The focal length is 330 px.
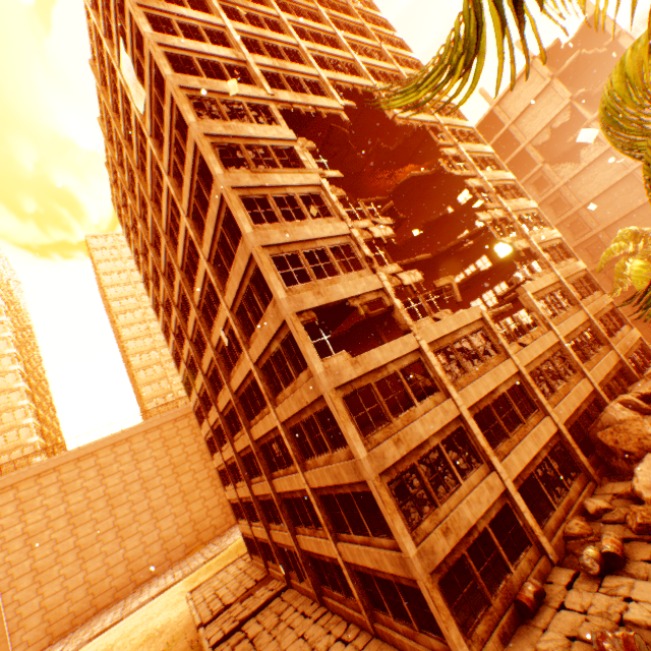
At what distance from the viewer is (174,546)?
4228 cm

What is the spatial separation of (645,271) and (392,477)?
71.1 feet

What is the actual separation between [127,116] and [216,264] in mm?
15391

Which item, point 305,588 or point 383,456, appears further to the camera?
point 305,588

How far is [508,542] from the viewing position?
1312cm

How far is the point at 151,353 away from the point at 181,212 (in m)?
50.7

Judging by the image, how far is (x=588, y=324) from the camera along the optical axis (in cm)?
2098

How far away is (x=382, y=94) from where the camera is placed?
23375 mm

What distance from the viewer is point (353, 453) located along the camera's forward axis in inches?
412

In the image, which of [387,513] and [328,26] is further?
[328,26]

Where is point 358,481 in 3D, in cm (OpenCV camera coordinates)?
(111, 524, 1093)

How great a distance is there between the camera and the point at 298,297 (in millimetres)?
12047

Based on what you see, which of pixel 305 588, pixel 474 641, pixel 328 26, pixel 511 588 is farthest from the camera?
pixel 328 26

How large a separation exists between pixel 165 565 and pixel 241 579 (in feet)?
73.9

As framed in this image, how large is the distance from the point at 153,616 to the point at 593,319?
41072mm

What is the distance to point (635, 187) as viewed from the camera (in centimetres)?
3098

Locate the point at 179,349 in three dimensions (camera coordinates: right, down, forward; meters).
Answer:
(-13.05, 2.14, 29.09)

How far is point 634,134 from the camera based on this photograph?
16.7ft

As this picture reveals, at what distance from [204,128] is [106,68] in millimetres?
18295

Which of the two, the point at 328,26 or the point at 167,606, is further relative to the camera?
the point at 167,606

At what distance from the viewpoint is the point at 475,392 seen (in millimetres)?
13695

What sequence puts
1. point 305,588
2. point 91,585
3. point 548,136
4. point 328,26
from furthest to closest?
point 91,585 > point 548,136 > point 328,26 > point 305,588

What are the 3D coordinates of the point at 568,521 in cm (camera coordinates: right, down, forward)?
(936, 755, 1255)
